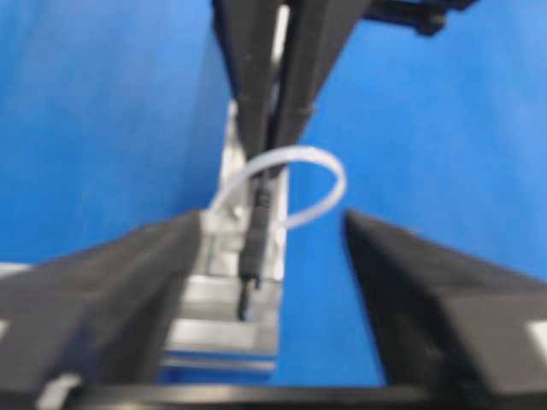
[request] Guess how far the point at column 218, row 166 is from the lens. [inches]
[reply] 10.8 inches.
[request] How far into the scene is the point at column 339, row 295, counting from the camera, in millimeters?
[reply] 237 millimeters.
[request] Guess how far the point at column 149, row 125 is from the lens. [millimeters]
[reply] 287 millimeters.
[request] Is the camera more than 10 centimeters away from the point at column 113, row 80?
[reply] Yes.
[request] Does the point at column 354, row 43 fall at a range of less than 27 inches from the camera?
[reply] Yes.
